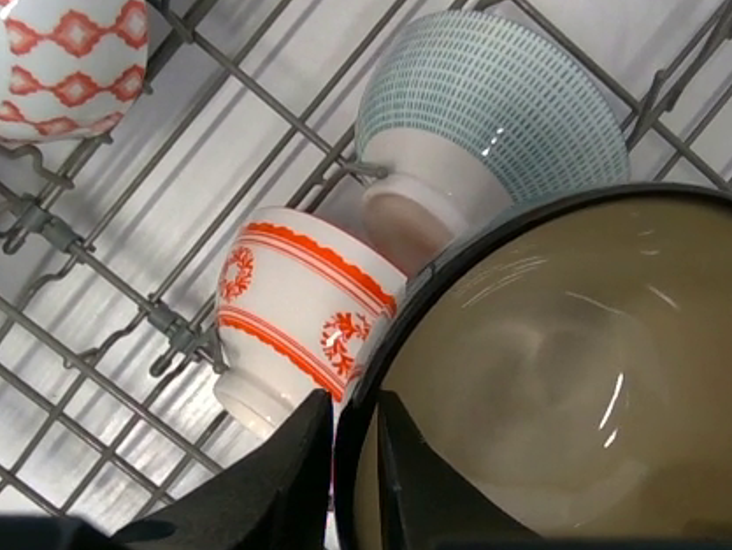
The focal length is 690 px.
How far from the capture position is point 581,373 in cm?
19.3

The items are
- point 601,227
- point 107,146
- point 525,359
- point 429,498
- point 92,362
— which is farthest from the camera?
point 107,146

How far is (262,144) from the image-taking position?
33.1 centimetres

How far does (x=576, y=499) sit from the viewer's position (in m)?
0.193

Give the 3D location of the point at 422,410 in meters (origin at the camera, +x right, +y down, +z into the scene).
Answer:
(0.015, 0.036, 0.183)

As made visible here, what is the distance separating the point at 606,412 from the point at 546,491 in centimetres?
2.9

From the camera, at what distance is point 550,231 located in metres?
0.160

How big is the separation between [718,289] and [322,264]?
0.118 metres

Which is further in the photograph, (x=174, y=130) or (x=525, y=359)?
(x=174, y=130)

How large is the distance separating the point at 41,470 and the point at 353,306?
211 millimetres

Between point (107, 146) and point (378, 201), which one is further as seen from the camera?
point (107, 146)

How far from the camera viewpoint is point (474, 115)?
0.744 feet

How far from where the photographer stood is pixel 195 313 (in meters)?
0.334

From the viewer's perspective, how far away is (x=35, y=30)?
23.2 cm

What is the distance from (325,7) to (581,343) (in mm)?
211

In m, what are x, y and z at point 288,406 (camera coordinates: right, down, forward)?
(-0.027, 0.045, 0.235)

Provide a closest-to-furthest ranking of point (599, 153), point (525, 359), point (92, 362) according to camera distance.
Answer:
1. point (525, 359)
2. point (599, 153)
3. point (92, 362)

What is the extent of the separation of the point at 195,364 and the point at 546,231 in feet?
0.705

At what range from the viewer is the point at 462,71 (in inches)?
9.05

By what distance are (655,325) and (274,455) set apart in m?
0.124

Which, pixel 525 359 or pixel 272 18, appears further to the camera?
pixel 272 18

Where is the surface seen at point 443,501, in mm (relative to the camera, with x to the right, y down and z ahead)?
(10, 28, 84)

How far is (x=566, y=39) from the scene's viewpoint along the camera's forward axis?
0.326m
